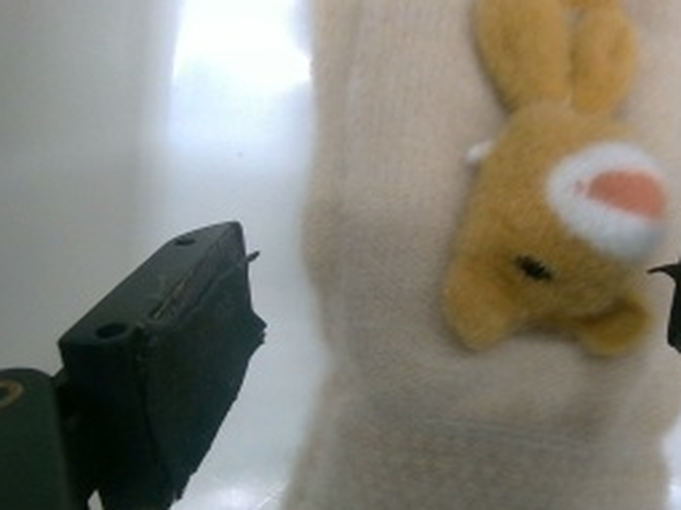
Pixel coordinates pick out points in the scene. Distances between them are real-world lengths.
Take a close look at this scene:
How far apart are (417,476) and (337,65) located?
0.10 metres

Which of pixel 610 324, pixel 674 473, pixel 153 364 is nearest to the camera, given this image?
pixel 153 364

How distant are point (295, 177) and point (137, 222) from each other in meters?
0.04

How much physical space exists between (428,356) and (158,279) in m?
0.06

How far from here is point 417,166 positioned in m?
0.12

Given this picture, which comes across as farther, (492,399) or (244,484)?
(244,484)

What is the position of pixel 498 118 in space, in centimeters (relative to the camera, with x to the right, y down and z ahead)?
(3.5, -3.0, 12.5)

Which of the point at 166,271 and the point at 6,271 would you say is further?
the point at 6,271

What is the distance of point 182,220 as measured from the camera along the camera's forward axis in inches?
5.96

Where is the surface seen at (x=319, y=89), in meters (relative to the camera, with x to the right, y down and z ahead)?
(-0.005, -0.042, 0.151)

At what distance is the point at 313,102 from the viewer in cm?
15.1

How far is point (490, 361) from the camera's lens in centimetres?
11.7

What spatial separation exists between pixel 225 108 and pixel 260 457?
0.289 feet

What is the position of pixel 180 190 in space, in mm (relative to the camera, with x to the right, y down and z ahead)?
(-39, -16, 152)

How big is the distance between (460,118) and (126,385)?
0.280 feet

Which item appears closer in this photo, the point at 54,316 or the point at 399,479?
the point at 399,479

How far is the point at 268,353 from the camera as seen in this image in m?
0.15

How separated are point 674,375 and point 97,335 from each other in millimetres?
119

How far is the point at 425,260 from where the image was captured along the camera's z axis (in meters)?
0.12

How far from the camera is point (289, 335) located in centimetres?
14.9

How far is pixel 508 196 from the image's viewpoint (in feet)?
0.36

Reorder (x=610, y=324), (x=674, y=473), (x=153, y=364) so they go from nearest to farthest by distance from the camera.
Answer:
(x=153, y=364)
(x=610, y=324)
(x=674, y=473)

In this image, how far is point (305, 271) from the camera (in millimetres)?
149
